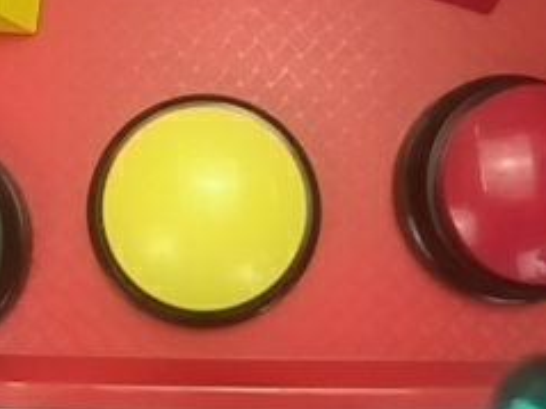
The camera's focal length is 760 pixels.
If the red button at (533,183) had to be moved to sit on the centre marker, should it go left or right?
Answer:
left
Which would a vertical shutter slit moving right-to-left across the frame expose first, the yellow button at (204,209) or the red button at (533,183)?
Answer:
the red button
